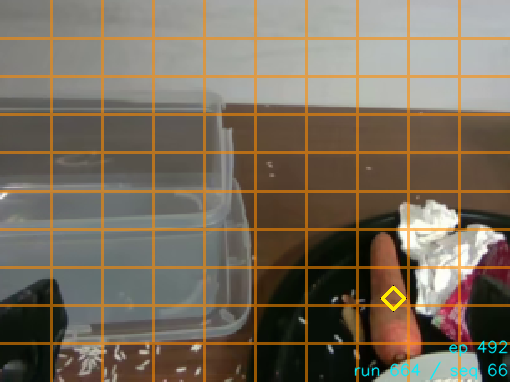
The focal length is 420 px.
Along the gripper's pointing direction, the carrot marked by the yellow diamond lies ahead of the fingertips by 0.138 meters.
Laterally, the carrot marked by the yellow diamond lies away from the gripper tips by 0.086 meters right.
